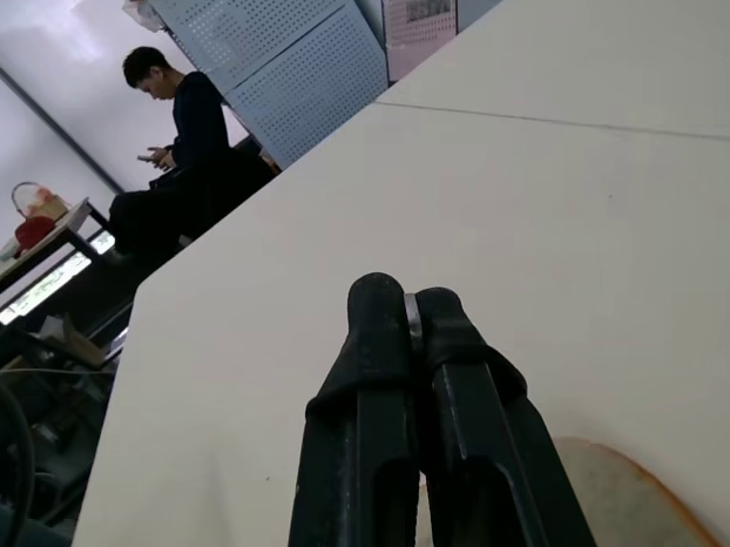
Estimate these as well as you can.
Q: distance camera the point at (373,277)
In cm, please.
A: Approximately 9.9 centimeters.
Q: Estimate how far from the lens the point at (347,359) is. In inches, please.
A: 2.8 inches.
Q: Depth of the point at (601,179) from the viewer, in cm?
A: I'd say 24.5 centimeters.
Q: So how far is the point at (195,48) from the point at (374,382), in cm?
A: roughly 148.1 centimeters
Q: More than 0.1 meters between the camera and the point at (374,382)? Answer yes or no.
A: no
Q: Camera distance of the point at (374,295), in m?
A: Its depth is about 0.091 meters.
